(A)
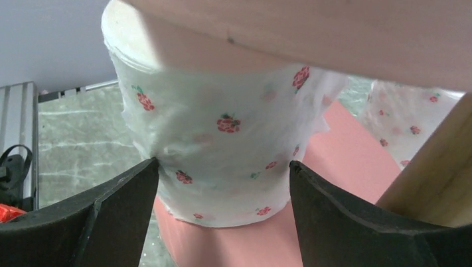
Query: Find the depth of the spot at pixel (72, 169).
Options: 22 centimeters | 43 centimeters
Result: 43 centimeters
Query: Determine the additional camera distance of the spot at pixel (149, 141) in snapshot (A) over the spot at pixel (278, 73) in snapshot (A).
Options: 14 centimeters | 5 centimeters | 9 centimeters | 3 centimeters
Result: 3 centimeters
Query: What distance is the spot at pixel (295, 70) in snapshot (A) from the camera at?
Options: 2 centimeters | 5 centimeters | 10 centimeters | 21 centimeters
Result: 10 centimeters
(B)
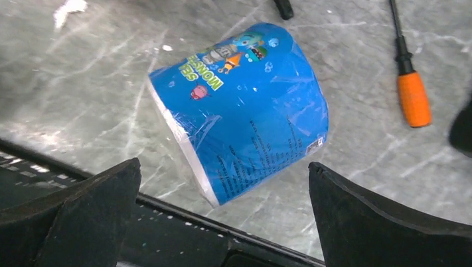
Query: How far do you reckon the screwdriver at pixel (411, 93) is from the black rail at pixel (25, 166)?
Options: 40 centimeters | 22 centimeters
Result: 40 centimeters
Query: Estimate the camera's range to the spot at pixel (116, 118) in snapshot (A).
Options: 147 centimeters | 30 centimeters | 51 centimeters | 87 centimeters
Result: 51 centimeters
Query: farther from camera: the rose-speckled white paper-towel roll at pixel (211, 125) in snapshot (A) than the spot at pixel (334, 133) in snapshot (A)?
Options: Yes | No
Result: No
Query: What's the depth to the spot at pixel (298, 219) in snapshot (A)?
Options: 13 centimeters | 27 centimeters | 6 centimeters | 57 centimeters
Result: 13 centimeters
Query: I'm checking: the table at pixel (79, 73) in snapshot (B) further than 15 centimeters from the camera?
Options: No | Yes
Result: Yes
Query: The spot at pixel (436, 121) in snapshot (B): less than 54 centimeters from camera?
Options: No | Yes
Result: Yes
